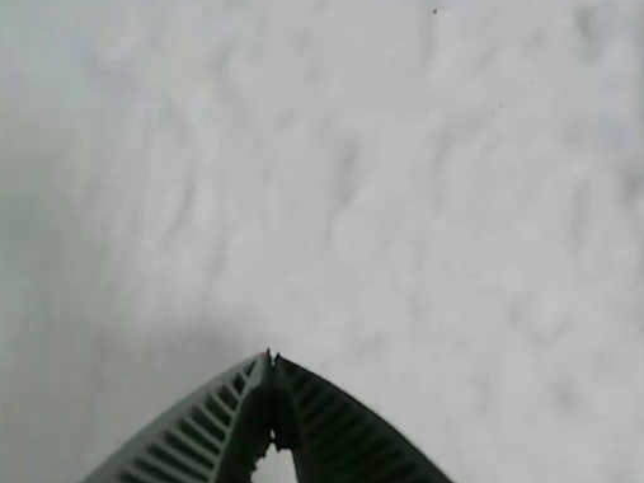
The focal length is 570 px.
- Who is nearer to the camera, the spot at pixel 45,379 or the spot at pixel 183,473?
- The spot at pixel 183,473.
- The spot at pixel 337,404 or the spot at pixel 555,262, which one's closer?
- The spot at pixel 337,404.
- If I'm looking through this camera, how far away is the spot at pixel 339,326?
- 5.8 in.
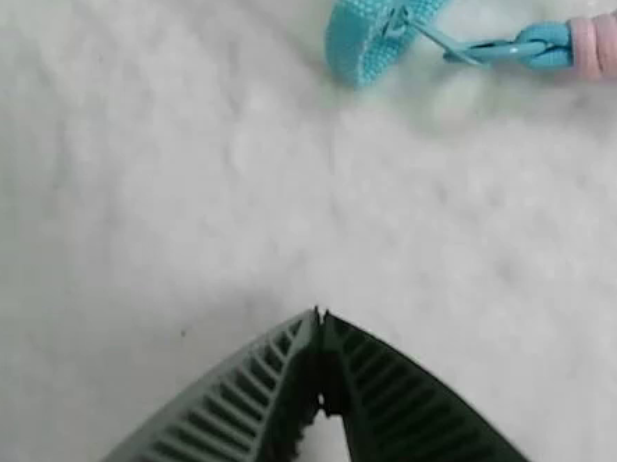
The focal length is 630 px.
- Who is nearer to the camera, the spot at pixel 226,18 or the spot at pixel 183,436?
- The spot at pixel 183,436.
- The spot at pixel 78,22 or the spot at pixel 599,124, which one's closer?
- The spot at pixel 599,124.
- If I'm looking through this camera, how far away is the spot at pixel 146,20?
- 6.8 in.
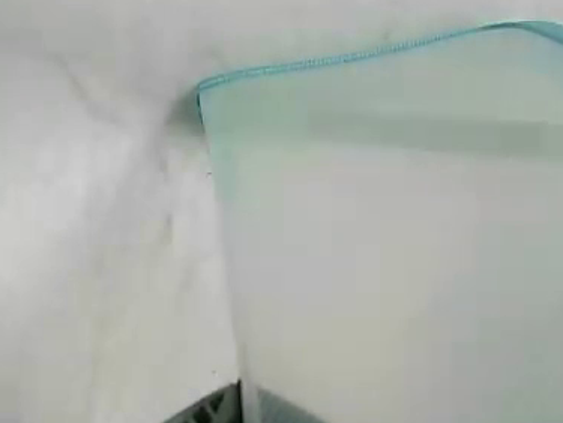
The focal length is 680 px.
- If I'm looking through this camera, how far away is the spot at pixel 68,149?
- 9.9 in.
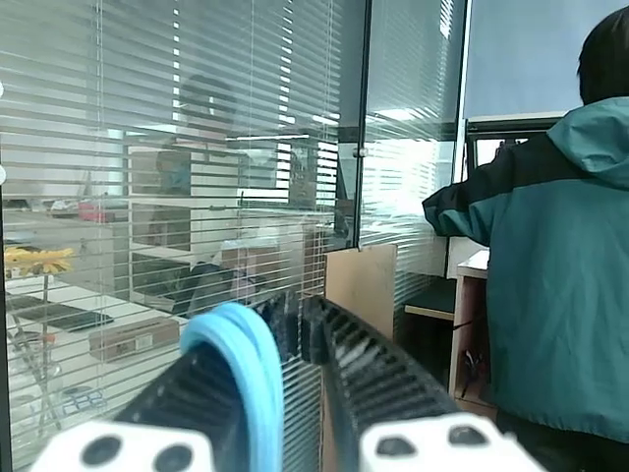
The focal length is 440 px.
- If I'm looking through this camera, how far away is the spot at pixel 584,338?
- 33.0 in.
